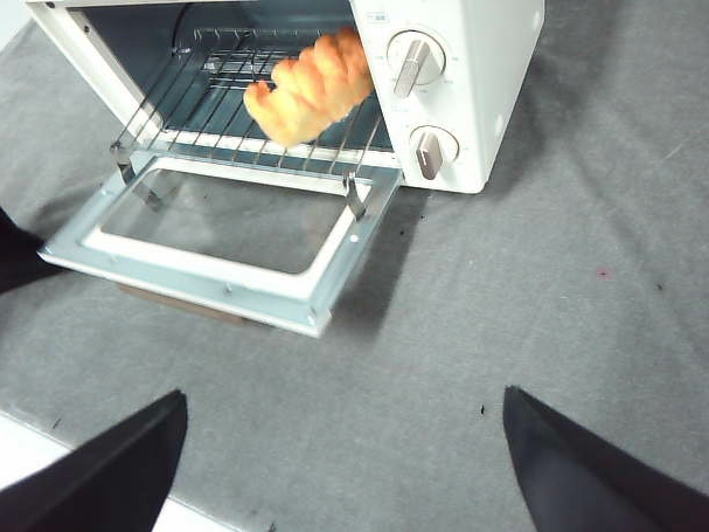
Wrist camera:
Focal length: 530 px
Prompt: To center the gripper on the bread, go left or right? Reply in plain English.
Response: The bread lies to the gripper's left.

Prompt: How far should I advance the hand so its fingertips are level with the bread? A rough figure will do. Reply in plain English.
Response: For the fingertips to be even with the bread, the arm must advance 12 in.

